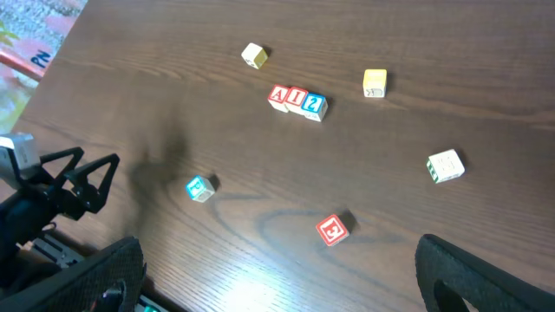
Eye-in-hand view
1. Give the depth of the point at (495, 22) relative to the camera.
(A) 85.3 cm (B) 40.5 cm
(B)
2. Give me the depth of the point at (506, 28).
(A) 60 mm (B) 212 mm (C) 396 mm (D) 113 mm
(C)
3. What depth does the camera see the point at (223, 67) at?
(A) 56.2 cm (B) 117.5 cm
(A)
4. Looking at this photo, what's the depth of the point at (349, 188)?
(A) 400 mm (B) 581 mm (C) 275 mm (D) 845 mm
(A)
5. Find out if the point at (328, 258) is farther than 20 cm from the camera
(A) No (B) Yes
(B)
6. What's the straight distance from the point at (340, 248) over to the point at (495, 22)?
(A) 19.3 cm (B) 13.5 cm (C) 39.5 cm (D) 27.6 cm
(C)
